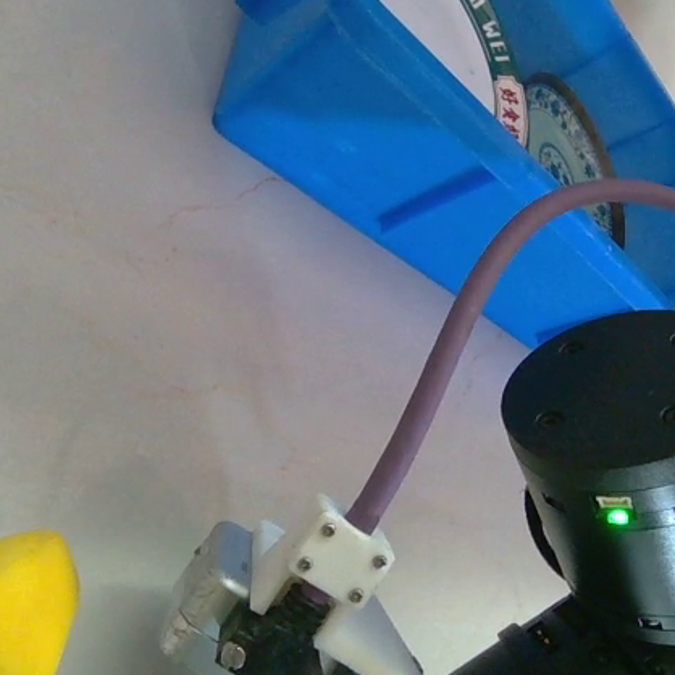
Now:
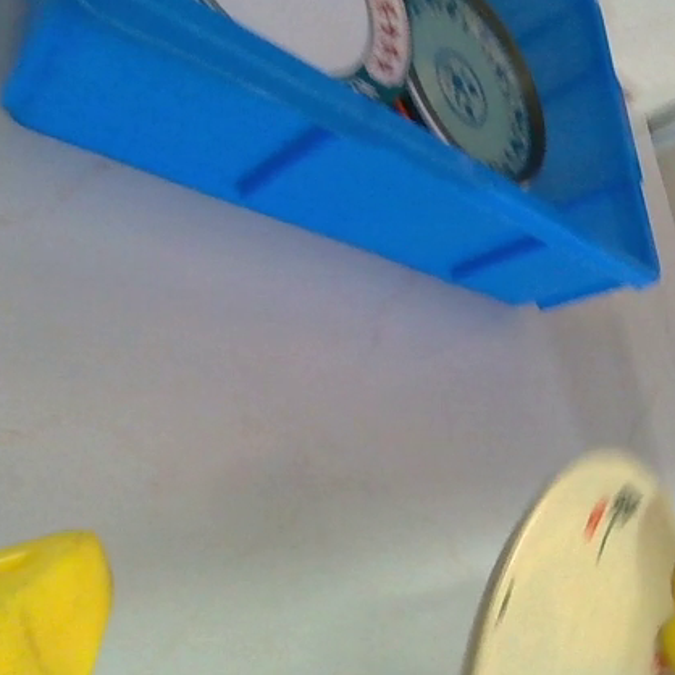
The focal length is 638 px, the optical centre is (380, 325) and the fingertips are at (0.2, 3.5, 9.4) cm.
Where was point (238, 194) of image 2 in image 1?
[378, 228]
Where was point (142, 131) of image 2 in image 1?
[322, 154]
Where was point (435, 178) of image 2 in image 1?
[564, 234]
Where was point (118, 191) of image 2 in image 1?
[281, 204]
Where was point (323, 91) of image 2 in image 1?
[499, 138]
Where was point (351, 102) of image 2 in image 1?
[515, 151]
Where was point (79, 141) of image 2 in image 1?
[260, 154]
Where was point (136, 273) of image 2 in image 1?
[288, 279]
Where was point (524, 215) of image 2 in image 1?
[631, 288]
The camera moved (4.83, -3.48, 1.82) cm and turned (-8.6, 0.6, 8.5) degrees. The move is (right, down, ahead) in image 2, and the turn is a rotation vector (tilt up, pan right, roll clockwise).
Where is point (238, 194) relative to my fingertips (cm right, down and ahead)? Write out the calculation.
Match in image 1: (378, 228)
Lens distortion: small
Corrected for the turn = (378, 228) rotated by (8.6, -0.6, -8.5) degrees = (349, 129)
Shift in x = 349 − 238 = 111 px
Pixels from centre = 349 − 380 = -31 px
Depth = (focal length × move right − pixels from centre × move ahead) ÷ shift = (638 × 4.83 − (-31) × 1.82) ÷ 111 = (3081.54 − (-56.42)) ÷ 111 = 3137.96 ÷ 111 = 28.3 cm
Right of the camera = (x − centre x) × depth ÷ focal length = (238 − 380) × 28.3 ÷ 638 = -6.3 cm
Down from the camera = (y − centre y) × depth ÷ focal length = (194 − 325) × 28.3 ÷ 638 = -5.8 cm
Offset = (right, down, depth) − fingertips = (-6.3, -5.8, 28.3) − (0.2, 3.5, 9.4) = (-6.5, -9.3, 18.9) cm
Would closing now pinch that exact spot? no
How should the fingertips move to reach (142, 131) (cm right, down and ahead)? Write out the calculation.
Match in image 1: (322, 154)
Lens distortion: small
Corrected for the turn = (322, 154) rotated by (8.6, -0.6, -8.5) degrees = (279, 58)
Shift in x = 279 − 142 = 137 px
Pixels from centre = 279 − 380 = -101 px
Depth = (focal length × move right − pixels from centre × move ahead) ÷ shift = (638 × 4.83 − (-101) × 1.82) ÷ 137 = (3081.54 − (-183.82)) ÷ 137 = 3265.36 ÷ 137 = 23.8 cm
Right of the camera = (x − centre x) × depth ÷ focal length = (142 − 380) × 23.8 ÷ 638 = -8.9 cm
Down from the camera = (y − centre y) × depth ÷ focal length = (131 − 325) × 23.8 ÷ 638 = -7.2 cm
Offset = (right, down, depth) − fingertips = (-8.9, -7.2, 23.8) − (0.2, 3.5, 9.4) = (-9.1, -10.7, 14.4) cm
Would closing now pinch that exact spot? no
